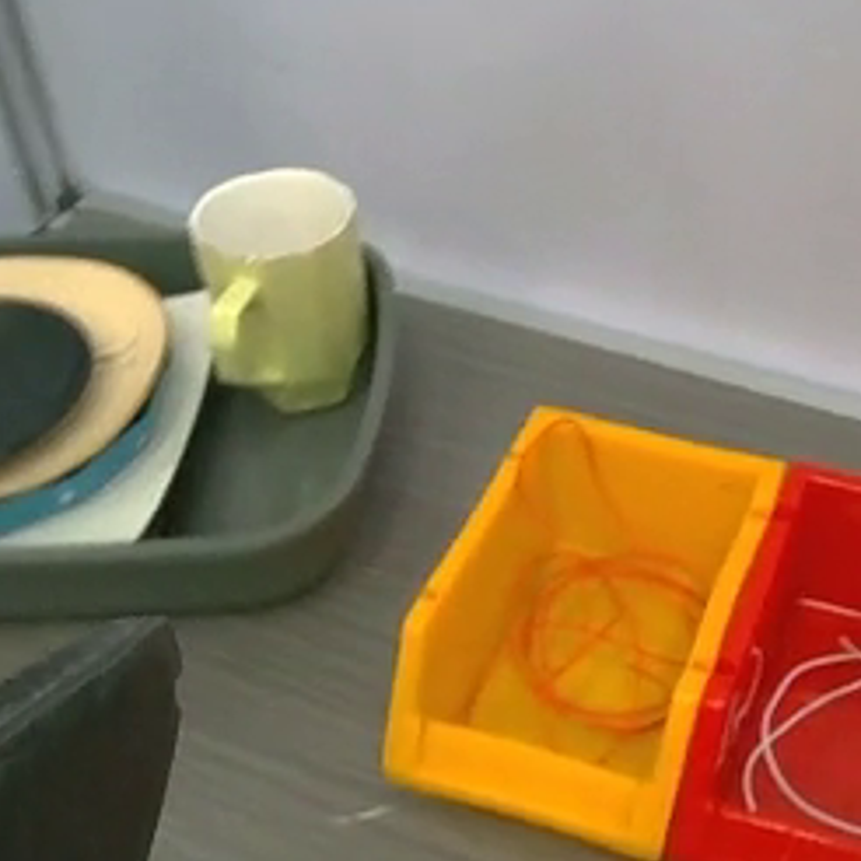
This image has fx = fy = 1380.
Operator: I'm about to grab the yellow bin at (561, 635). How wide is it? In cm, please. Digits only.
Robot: 12.0
